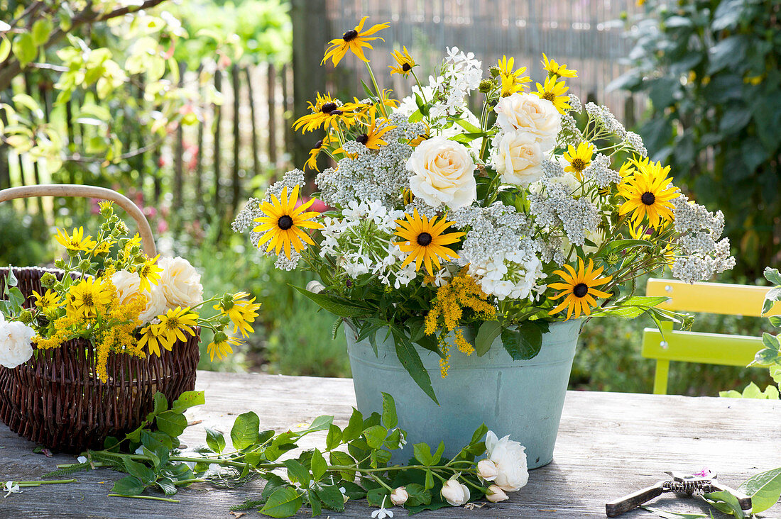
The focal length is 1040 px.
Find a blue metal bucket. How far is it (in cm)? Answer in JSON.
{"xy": [471, 393], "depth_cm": 122.9}
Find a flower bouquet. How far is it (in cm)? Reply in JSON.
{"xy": [479, 237], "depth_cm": 109.3}
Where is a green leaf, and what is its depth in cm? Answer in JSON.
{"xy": [336, 304], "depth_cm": 119.4}
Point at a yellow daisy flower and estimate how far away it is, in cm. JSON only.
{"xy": [286, 223], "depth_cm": 113.0}
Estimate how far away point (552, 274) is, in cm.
117.0
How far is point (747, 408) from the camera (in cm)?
150.9
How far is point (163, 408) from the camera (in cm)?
127.2
